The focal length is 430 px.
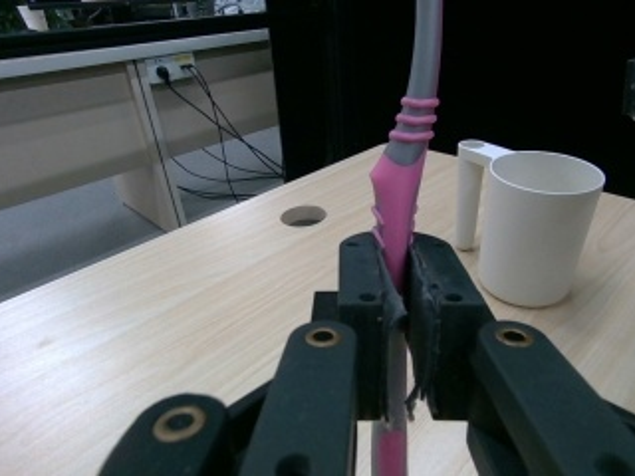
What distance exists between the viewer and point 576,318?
29.7 centimetres

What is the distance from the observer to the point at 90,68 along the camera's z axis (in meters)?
1.350

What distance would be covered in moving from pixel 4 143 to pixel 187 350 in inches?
50.41

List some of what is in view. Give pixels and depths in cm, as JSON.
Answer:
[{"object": "toothbrush", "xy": [393, 203], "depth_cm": 9.4}]

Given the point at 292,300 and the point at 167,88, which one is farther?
the point at 167,88

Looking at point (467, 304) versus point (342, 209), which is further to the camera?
point (342, 209)

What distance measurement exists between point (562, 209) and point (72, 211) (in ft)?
7.241

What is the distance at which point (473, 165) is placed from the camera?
0.333 metres

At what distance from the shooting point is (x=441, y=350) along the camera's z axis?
75mm

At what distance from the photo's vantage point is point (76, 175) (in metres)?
1.425

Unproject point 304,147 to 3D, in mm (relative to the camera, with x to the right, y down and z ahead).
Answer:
(-42, -323, 1556)

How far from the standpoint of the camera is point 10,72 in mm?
1204

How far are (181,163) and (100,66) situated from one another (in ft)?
2.736

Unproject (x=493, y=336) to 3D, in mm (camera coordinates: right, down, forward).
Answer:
(29, 16, 68)

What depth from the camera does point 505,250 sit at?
0.296 m

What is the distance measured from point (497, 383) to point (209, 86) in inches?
67.05

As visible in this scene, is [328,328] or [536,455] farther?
[328,328]

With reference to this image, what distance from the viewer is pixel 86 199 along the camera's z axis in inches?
85.44
